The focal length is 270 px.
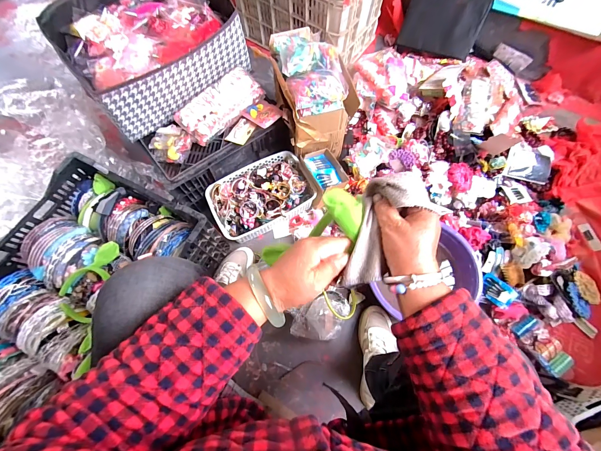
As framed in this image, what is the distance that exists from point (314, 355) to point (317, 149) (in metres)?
0.585

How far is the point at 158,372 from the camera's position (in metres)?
0.241

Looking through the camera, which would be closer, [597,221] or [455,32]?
[597,221]

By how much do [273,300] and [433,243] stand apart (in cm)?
17.8

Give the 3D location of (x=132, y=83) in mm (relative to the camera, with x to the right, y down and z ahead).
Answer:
(-368, -311, 593)

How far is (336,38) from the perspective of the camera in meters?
0.921

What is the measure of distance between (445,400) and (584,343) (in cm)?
83.4

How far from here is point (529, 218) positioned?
31.00 inches

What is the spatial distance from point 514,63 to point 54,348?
1.735m

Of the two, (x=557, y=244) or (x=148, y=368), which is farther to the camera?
(x=557, y=244)

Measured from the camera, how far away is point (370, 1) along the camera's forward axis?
950 mm

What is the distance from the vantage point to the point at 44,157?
907mm

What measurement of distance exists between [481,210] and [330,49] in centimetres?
65.5

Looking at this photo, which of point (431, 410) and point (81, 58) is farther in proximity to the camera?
point (81, 58)

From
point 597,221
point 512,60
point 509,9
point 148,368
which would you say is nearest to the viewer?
point 148,368

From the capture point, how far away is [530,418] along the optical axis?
0.221m

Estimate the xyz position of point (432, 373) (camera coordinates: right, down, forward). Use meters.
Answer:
(0.125, 0.140, 0.256)

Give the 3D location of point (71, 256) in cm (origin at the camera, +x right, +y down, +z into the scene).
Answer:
(-53.2, 7.2, 62.7)

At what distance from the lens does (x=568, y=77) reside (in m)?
1.060

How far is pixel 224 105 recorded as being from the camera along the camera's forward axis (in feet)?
2.289

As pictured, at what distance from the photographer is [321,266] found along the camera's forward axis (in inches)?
11.51

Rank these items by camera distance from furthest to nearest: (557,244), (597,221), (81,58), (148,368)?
(597,221) → (557,244) → (81,58) → (148,368)

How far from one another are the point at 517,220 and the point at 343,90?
0.619 meters
